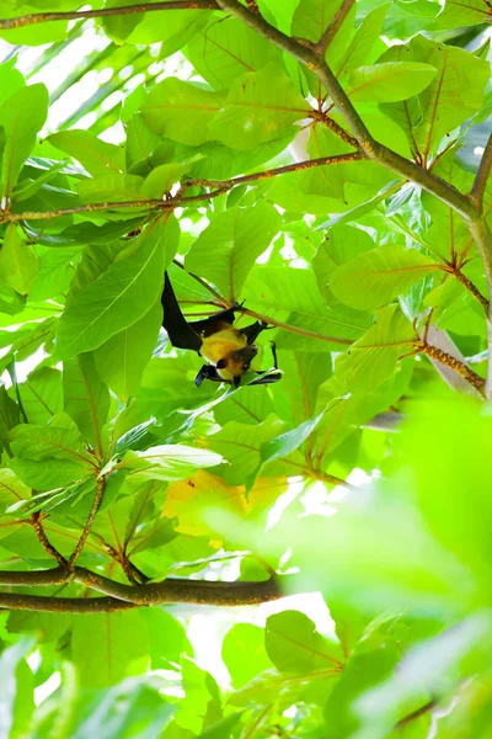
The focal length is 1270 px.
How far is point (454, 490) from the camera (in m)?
1.103
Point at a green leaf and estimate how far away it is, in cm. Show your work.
Pixel: (118, 293)
Edge pixels: (59, 355), (177, 230)
Size in pixels = sqrt((177 - 59)^2 + (355 - 230)^2) = 172 px
Actual size ≈ 30.3 cm
Distance = focal length * actual size / size in pixels = 1270 * 30.3 / 172 = 223.7 cm
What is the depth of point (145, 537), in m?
2.723
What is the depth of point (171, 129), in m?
2.235
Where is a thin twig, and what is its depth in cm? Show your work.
Pixel: (89, 520)
Edge pixels: (71, 568), (105, 477)
Size in pixels = sqrt((105 - 71)^2 + (568 - 477)^2) = 97 px
Actual size ≈ 17.5 cm
Distance = focal length * actual size / size in pixels = 1270 * 17.5 / 97 = 229.1 cm
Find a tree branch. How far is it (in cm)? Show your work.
Pixel: (281, 169)
Edge pixels: (185, 185), (361, 152)
Size in pixels = sqrt((361 - 185)^2 + (185 - 152)^2) = 179 px
Actual size ≈ 30.3 cm
Distance = focal length * actual size / size in pixels = 1270 * 30.3 / 179 = 215.0 cm
